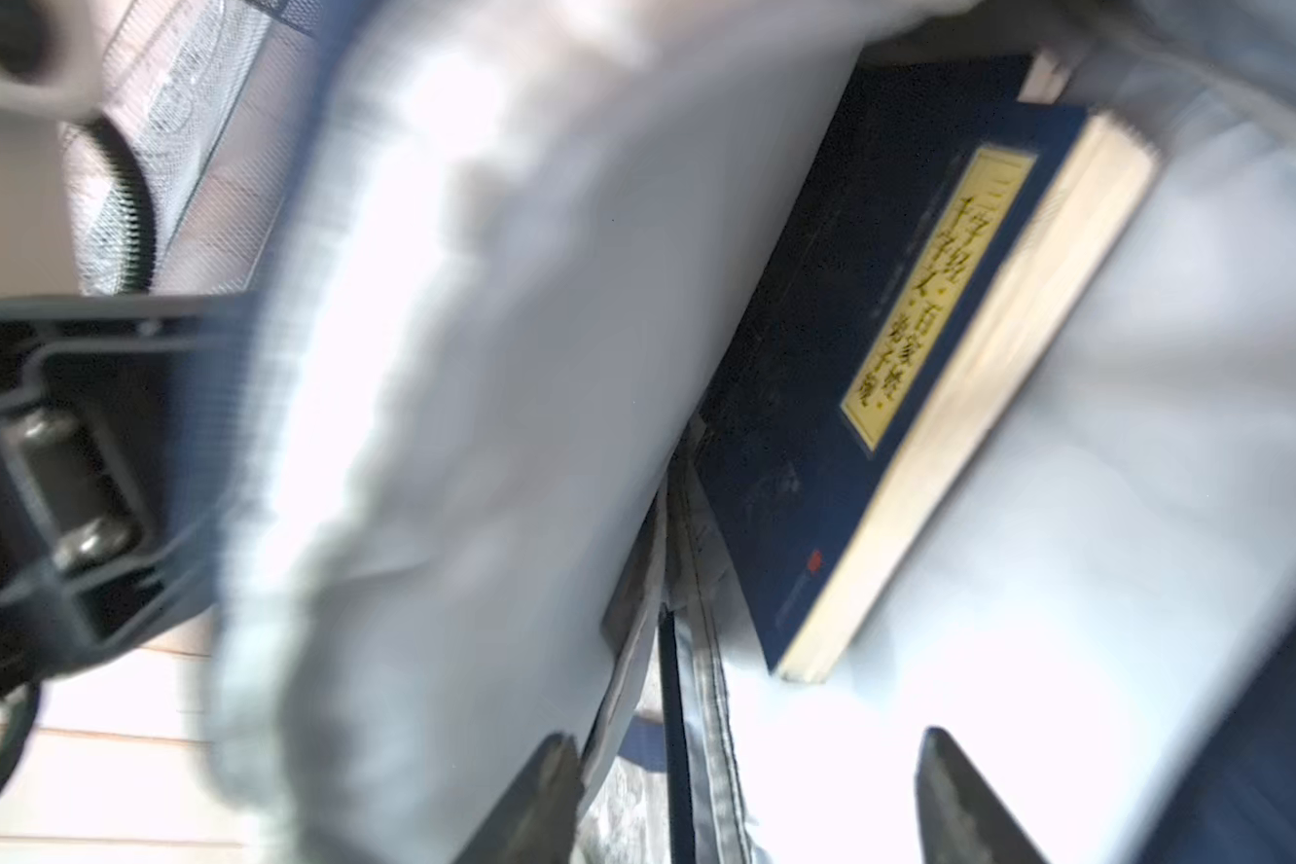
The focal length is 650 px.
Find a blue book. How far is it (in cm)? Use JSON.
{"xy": [965, 204], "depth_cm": 18.2}
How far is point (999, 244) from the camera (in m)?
0.162
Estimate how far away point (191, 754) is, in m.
0.560
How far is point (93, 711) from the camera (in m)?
0.530
